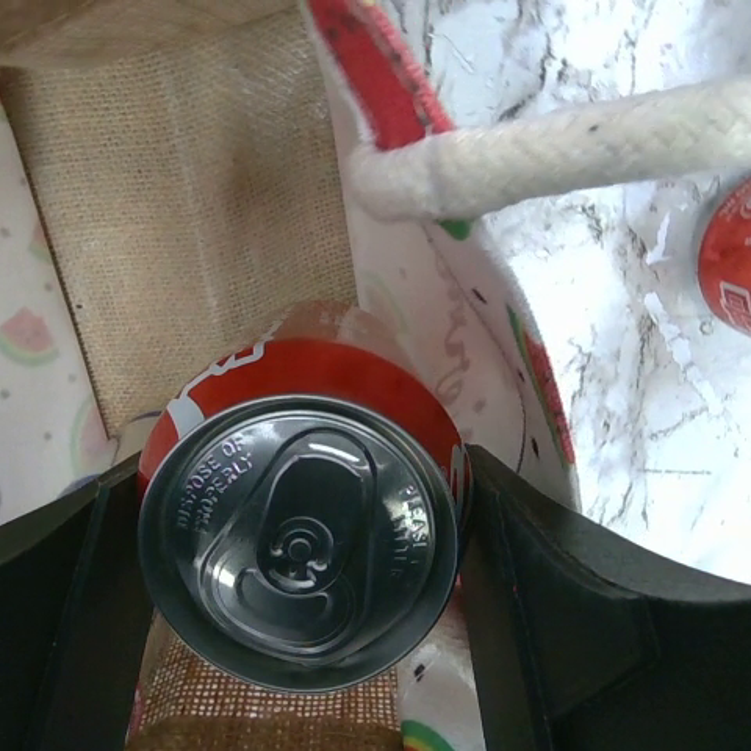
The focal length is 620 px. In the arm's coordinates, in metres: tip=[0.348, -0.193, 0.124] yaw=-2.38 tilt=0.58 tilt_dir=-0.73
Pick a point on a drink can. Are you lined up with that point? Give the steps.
Drink can: at (304, 470)
Spot straight below the gripper: (314, 460)
Offset right in the picture ~ 0.003 m
Offset up in the picture ~ 0.019 m
Picture right, in the arm's axes = (cos(yaw), sin(yaw)) = (cos(-2.38), sin(-2.38)) = (-0.724, -0.690)
Picture up, in the arm's axes = (-sin(yaw), cos(yaw)) = (0.690, -0.724)
Move = offset right * picture right + offset up * picture up = 0.003 * (-0.724, -0.690) + 0.019 * (0.690, -0.724) = (0.011, -0.016) m
Goal = tip + move = (0.348, -0.193) + (0.011, -0.016) = (0.359, -0.209) m
Distance to move = sqrt(0.011**2 + (-0.016)**2) = 0.019 m
Lined up (within 0.02 m)? 0.019 < 0.02, so yes
